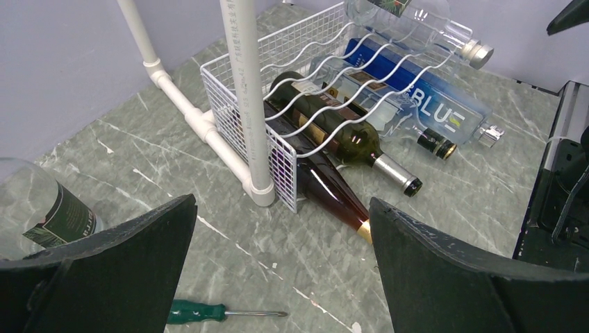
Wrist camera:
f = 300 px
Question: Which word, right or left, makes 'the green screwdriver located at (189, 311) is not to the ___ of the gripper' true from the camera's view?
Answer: right

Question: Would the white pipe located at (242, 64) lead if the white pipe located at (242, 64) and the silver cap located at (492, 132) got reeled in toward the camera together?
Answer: yes

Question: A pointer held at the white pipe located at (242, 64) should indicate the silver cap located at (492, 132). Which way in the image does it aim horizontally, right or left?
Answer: right

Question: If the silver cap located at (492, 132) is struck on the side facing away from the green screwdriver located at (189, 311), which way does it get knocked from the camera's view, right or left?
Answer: left

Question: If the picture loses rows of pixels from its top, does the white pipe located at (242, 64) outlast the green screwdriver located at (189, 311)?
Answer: no

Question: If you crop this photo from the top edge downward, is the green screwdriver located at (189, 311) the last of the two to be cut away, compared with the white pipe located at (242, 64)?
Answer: yes

